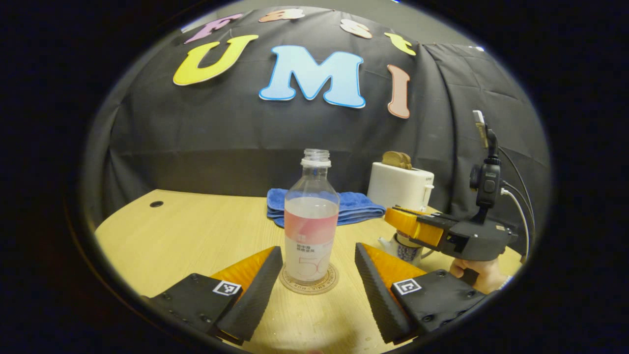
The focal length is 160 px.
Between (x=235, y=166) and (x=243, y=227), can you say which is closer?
(x=243, y=227)

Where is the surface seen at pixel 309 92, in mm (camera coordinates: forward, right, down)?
(454, -17, -343)

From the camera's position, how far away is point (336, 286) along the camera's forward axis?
0.609 feet

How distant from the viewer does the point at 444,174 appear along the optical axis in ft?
2.065

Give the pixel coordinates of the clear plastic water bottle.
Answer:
[311,216]

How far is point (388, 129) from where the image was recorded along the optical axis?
1.741 feet

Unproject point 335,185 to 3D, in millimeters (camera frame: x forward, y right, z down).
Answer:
(558, 73, 18)

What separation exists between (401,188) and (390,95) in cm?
44.4

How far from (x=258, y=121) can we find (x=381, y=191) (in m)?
0.485

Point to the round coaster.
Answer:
[309, 288]

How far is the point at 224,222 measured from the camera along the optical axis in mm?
341

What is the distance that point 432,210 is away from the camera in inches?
19.87

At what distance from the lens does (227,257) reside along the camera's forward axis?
0.222 meters

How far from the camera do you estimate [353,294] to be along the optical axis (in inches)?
6.60

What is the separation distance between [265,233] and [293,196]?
0.230 metres

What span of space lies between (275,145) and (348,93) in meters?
0.336

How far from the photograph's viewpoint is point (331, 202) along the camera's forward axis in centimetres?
15.0

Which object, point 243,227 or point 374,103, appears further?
point 374,103
